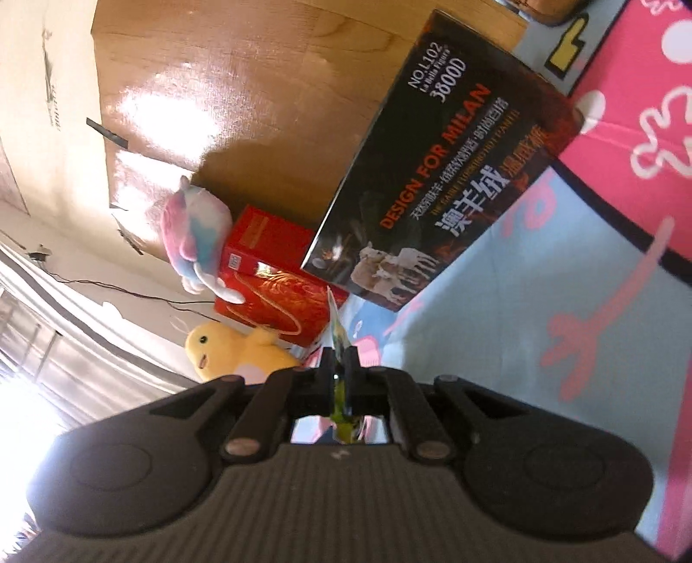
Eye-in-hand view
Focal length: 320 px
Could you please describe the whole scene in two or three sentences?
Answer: The tilted view shows several boxes and soft toys resting on a colourful printed fabric in blue and pink, with a shiny brown panel behind them. A dark gripper reaches in from the bottom edge, and bright light comes in at the lower left.
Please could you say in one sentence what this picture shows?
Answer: It shows a gripper's view of boxes and plush toys laid out on a brightly patterned fabric.
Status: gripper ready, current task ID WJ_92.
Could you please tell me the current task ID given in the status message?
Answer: WJ_92
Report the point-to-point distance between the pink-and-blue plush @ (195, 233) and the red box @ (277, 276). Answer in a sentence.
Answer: It comes to 136 mm.
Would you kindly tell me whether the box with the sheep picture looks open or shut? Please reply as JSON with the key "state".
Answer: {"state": "shut"}
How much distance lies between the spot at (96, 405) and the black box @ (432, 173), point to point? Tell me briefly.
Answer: Best guess: 2350 mm.
